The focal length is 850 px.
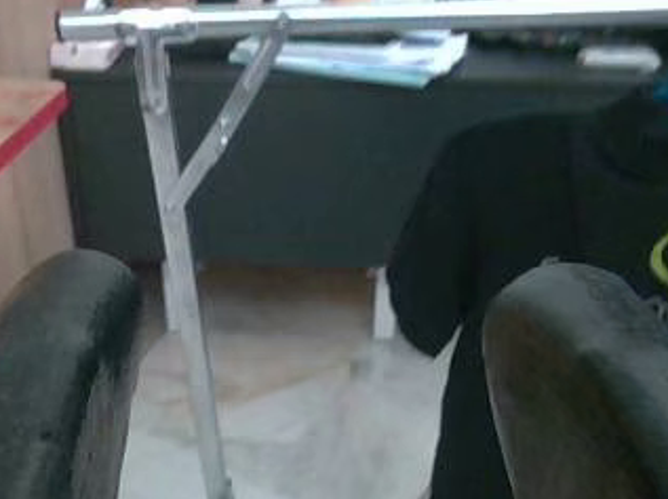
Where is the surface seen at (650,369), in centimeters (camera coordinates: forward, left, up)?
(7.9, -2.8, -1.1)

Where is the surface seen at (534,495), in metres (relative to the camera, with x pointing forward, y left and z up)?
(0.096, -0.022, -0.027)

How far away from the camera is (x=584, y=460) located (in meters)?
0.081

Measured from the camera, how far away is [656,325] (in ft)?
0.288

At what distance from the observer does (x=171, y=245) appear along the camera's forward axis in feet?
2.233

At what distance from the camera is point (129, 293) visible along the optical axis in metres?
0.099

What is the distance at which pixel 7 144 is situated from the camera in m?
0.609

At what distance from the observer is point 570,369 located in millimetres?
85

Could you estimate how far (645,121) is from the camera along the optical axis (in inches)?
25.35

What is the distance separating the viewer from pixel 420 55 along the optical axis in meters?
1.330

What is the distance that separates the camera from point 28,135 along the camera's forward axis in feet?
2.160
